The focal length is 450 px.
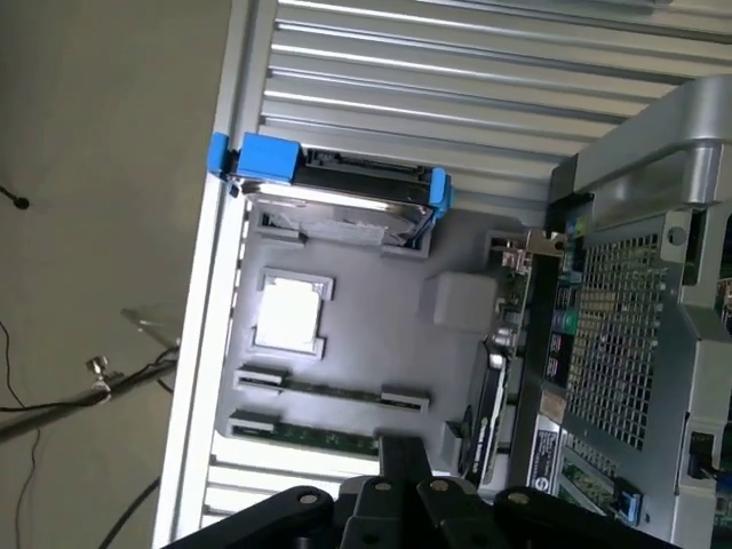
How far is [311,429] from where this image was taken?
13.83 inches

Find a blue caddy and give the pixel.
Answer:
[333, 172]

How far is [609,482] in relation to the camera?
24.0 centimetres

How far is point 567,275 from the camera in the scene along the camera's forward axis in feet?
1.087

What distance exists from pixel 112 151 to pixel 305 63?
1.097 meters

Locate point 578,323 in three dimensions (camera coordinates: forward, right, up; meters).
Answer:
(0.306, 0.145, -0.030)

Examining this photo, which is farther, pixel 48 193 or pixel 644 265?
pixel 48 193

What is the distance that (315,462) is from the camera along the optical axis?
14.16 inches

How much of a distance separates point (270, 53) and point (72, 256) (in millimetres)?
1125

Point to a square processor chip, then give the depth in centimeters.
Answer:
(289, 315), 34.4 centimeters

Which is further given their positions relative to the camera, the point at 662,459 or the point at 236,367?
the point at 236,367

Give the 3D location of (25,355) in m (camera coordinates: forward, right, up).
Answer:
(1.218, -0.929, -0.206)

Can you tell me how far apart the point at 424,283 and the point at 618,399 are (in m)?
0.151

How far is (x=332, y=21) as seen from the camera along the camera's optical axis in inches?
14.76

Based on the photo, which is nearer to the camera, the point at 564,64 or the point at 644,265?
the point at 644,265

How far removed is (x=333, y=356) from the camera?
356mm

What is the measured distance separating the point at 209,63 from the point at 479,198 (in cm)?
114.9

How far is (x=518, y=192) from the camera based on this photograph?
0.367m

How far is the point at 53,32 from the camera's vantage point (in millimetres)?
1262

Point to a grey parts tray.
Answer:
(376,302)
